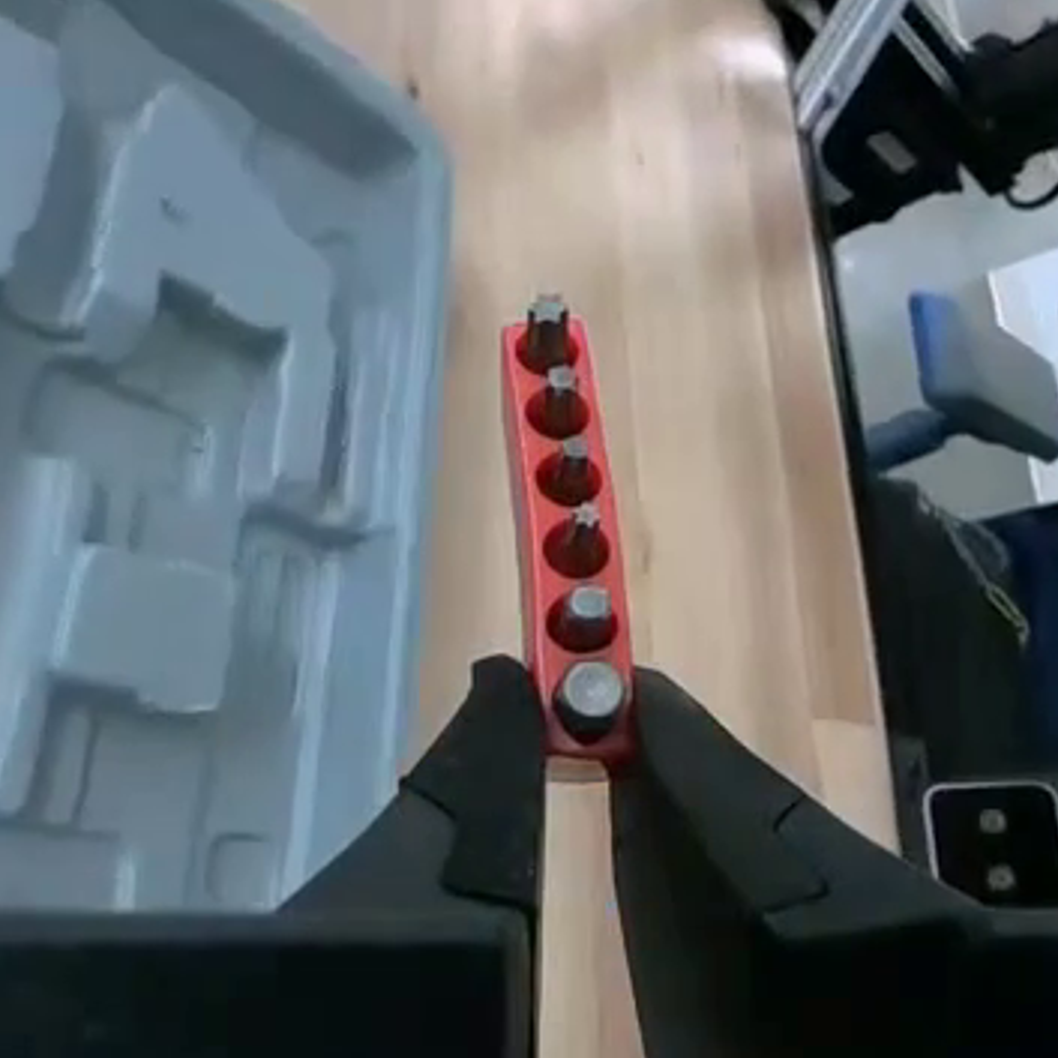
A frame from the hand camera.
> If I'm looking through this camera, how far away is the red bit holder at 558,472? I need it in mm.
103 mm from the camera.
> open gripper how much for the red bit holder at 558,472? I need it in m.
About 0.011 m, judging by the image.
